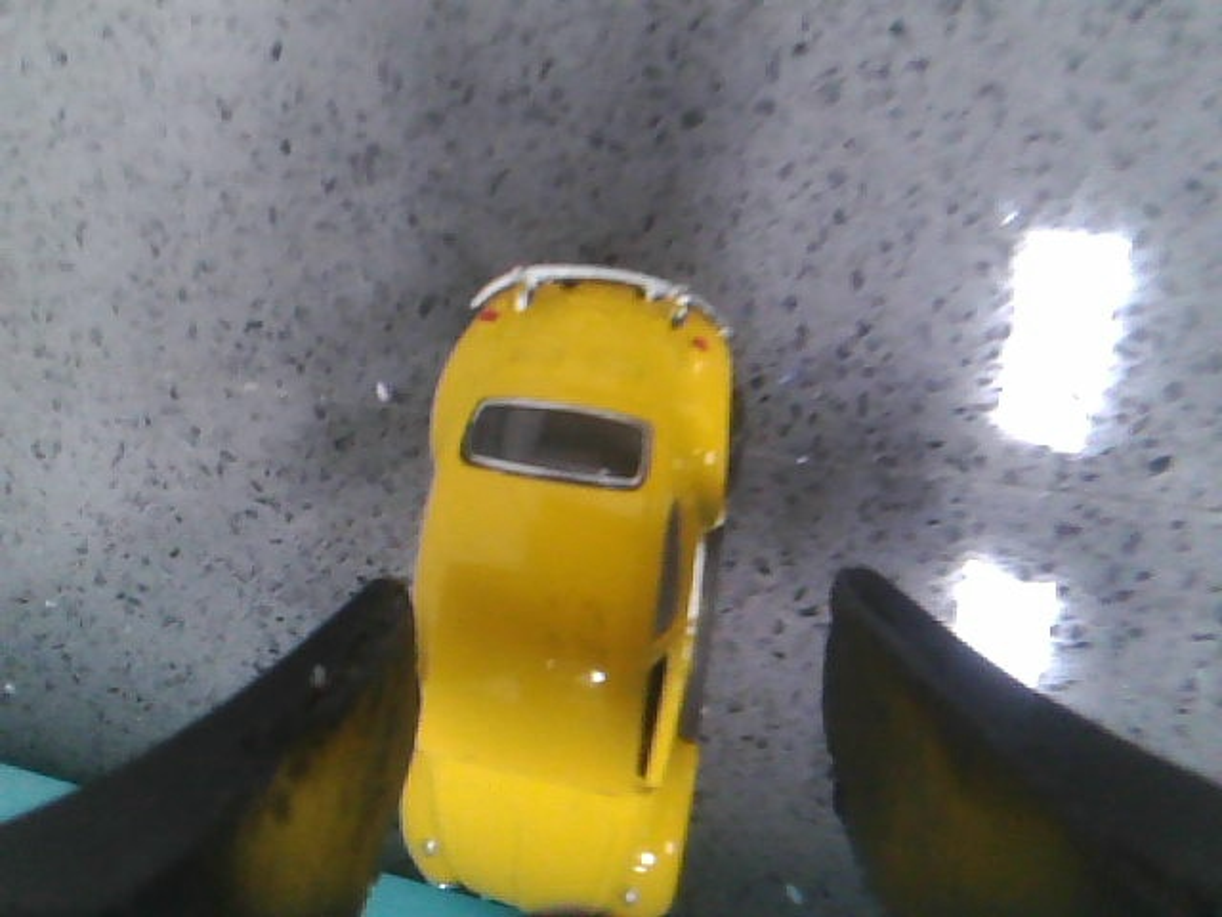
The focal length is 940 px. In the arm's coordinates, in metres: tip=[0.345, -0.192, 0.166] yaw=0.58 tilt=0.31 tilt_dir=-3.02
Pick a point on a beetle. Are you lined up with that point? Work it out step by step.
Beetle: pixel (573, 593)
Where the gripper would land: (613, 679)
Error right in the picture ~ -0.006 m
Error up in the picture ~ 0.011 m
Picture right, in the arm's axes = (cos(yaw), sin(yaw)) = (cos(0.58), sin(0.58)) = (0.836, 0.548)
Picture up, in the arm's axes = (-sin(yaw), cos(yaw)) = (-0.548, 0.836)
Move = error right * picture right + error up * picture up = -0.006 * (0.836, 0.548) + 0.011 * (-0.548, 0.836) = (-0.011, 0.006) m
New position = tip + move = (0.345, -0.192) + (-0.011, 0.006) = (0.334, -0.186) m
Length of the move = sqrt((-0.011)**2 + 0.006**2) = 0.013 m
Lined up (within 0.02 m)? 0.013 < 0.02, so yes
